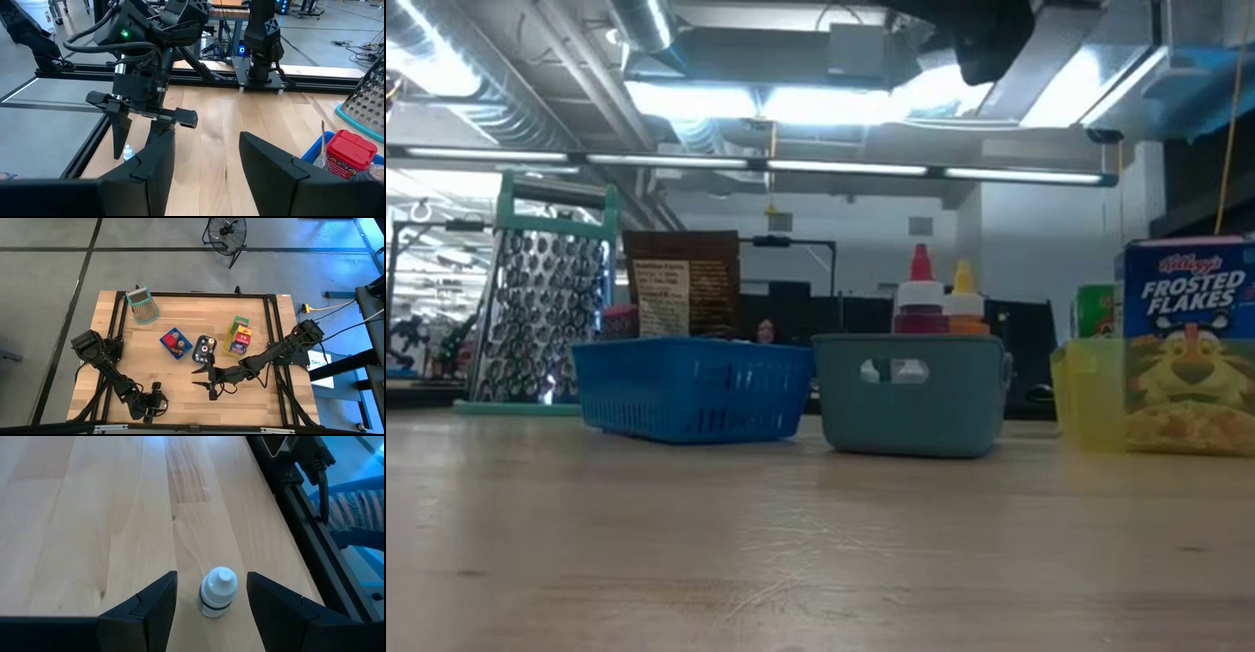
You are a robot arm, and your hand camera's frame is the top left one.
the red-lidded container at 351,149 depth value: 0.256 meters
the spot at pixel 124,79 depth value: 0.267 meters
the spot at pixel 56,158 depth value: 1.375 meters
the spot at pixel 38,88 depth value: 2.201 meters
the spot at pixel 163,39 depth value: 0.295 meters
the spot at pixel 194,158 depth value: 0.345 meters
